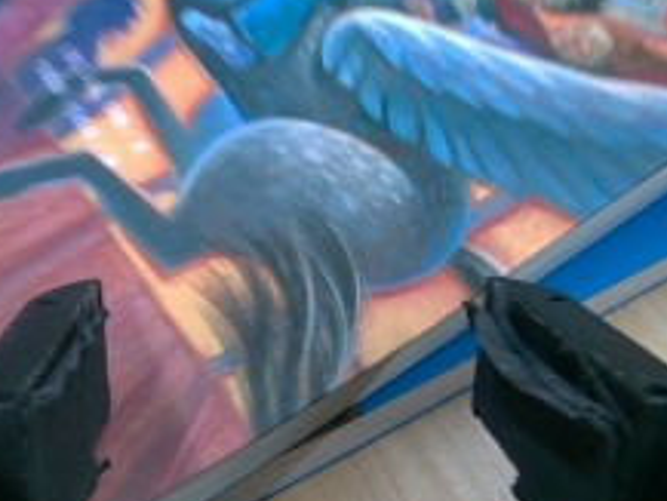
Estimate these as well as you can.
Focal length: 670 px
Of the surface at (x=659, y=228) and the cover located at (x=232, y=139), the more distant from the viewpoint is the surface at (x=659, y=228).
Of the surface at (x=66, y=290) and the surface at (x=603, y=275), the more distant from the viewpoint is the surface at (x=603, y=275).
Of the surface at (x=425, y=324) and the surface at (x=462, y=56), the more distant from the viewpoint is the surface at (x=462, y=56).
